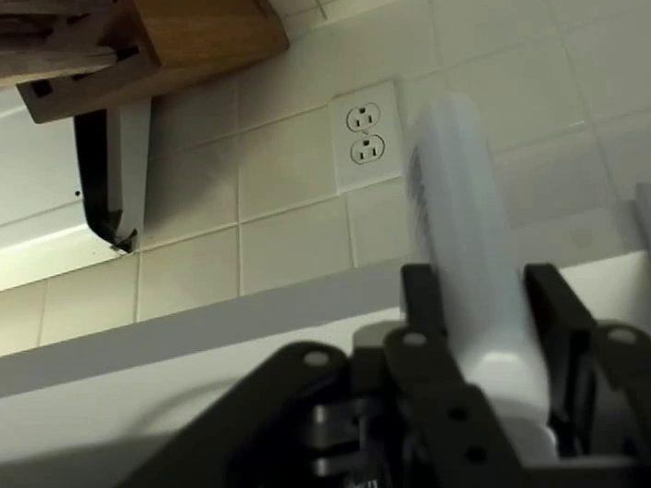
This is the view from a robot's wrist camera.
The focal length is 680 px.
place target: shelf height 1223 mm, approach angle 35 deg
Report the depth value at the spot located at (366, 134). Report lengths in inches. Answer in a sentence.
In this image, the depth of the spot located at (366, 134) is roughly 25.7 in.
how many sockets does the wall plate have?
two sockets
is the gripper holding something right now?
yes, it has a white cylindrical object between its fingers.
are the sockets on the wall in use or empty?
empty, nothing plugged in
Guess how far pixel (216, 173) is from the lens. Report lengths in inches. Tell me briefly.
Pixel (216, 173) appears at a camera distance of 27.6 in.
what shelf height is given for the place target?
1223 mm
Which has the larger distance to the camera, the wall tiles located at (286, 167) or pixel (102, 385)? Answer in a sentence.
Comparing how far the wall tiles located at (286, 167) and pixel (102, 385) are from the camera, the farther is the wall tiles located at (286, 167).
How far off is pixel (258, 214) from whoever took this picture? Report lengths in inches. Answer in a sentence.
From the viewpoint of this photo, pixel (258, 214) is 26.0 in away.
